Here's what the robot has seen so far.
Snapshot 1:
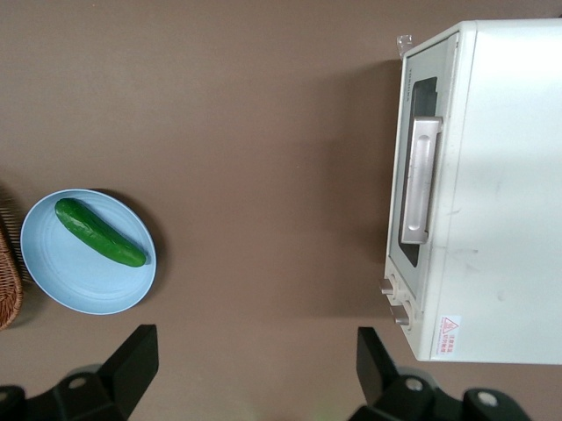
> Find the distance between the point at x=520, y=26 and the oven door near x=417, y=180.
Just about 6.1 inches.
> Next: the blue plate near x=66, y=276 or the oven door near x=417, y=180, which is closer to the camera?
The oven door is closer to the camera.
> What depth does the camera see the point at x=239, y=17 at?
Roughly 18.8 inches.
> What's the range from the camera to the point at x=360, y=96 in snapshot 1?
Roughly 19.9 inches from the viewpoint.
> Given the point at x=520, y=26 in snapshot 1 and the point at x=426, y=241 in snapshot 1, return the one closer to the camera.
The point at x=520, y=26 in snapshot 1, it seems.
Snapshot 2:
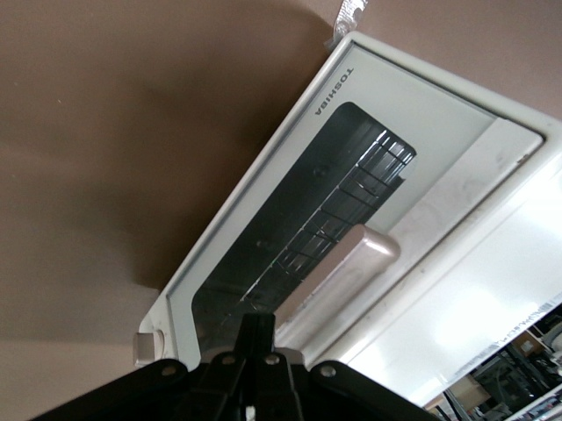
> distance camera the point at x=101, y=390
Maybe 3.6 inches.
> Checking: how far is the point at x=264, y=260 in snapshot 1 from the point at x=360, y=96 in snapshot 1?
The distance is about 12.1 inches.
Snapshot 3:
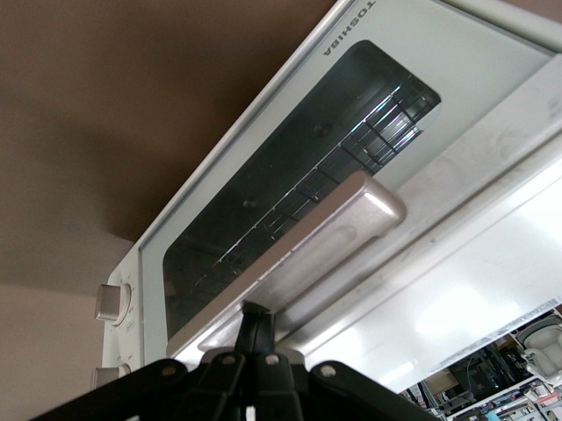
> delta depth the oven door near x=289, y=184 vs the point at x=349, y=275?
The gap is 4.9 inches.
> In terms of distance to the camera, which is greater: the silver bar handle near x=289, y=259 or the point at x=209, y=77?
The point at x=209, y=77 lies farther out.
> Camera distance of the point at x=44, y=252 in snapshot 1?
22.7 inches or so.
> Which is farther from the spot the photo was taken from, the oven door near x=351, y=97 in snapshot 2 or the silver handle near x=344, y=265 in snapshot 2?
The oven door lies farther out.
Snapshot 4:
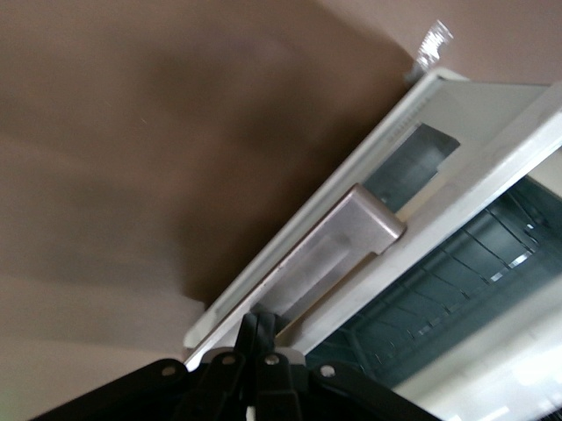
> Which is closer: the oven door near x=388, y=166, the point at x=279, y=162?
The oven door near x=388, y=166 is closest.
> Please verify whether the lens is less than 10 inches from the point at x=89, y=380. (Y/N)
N
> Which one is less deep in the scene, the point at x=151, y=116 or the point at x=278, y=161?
I'd say the point at x=151, y=116.
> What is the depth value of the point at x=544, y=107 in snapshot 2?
Maybe 18.2 inches.
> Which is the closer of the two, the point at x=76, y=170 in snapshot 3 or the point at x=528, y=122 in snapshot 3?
Should be the point at x=528, y=122 in snapshot 3.
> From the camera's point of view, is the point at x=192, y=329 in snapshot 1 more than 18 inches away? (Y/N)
Y
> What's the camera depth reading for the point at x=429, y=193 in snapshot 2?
6.6 inches.
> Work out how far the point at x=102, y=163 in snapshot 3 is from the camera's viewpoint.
11.3 inches.
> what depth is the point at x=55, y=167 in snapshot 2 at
10.4 inches from the camera.
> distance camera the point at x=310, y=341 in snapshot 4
Its depth is about 6.0 inches.
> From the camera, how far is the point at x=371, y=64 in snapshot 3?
Somewhere near 7.5 inches.
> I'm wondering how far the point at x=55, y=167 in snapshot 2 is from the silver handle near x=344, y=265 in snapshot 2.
Straight line: 9.5 inches.
